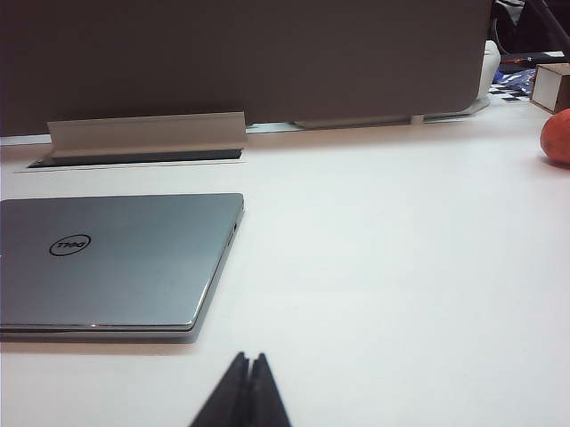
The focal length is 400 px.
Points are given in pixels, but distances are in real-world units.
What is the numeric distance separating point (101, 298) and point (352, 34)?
0.56 m

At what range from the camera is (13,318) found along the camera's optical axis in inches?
12.90

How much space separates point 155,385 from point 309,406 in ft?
0.36

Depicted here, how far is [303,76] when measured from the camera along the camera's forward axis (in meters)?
0.71

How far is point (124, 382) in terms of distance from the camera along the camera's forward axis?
289 millimetres

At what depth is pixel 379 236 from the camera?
1.424ft

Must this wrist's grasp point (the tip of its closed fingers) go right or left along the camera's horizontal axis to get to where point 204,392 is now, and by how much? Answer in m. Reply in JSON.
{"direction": "left", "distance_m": 0.049}

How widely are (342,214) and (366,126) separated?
1.145 ft

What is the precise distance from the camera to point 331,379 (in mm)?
280

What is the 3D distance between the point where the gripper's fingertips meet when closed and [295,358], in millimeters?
214

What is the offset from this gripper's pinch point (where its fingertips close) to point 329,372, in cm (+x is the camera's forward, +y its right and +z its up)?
(18.9, 3.6, -7.5)

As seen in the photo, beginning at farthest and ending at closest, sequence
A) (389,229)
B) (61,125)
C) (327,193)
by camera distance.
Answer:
(61,125), (327,193), (389,229)

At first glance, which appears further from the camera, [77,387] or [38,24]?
[38,24]

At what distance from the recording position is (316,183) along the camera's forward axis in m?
0.56

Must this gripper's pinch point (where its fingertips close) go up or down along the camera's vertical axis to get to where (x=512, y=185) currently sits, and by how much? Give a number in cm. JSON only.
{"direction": "up", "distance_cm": 7.1}

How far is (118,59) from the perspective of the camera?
0.71 m

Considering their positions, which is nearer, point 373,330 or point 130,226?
point 373,330

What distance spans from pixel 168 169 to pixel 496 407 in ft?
1.79

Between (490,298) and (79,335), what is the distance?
0.33m

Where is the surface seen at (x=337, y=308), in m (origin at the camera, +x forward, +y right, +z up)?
(0.341, 0.040, -0.081)

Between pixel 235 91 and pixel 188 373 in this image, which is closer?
pixel 188 373

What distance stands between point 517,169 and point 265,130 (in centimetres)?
44.6

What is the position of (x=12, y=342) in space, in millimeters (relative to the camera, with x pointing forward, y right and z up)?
(331, -227, -107)

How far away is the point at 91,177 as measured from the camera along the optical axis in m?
0.64

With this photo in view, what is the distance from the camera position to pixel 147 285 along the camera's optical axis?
35.3 centimetres

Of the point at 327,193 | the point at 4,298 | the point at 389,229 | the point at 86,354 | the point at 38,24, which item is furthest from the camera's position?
the point at 38,24

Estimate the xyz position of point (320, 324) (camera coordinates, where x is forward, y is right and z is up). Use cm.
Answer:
(32.6, 2.4, -9.0)
